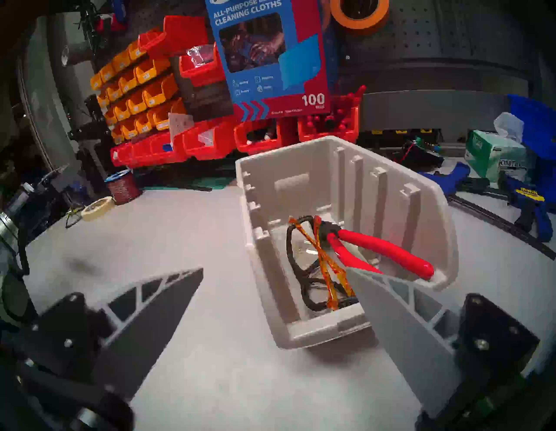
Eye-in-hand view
Identify the one closer to the camera: point (358,226) or point (90,113). -> point (358,226)
Identify the one closer to the camera: the storage box located at (346,186) or point (273,209). -> the storage box located at (346,186)
Identify the one closer to the camera: point (120,304) or point (375,86). -> point (120,304)
What's the depth to point (477,176), in metres? -> 0.354 meters
How far away does point (435,127) sit from the point where this was shot, in metres? -> 0.402 meters
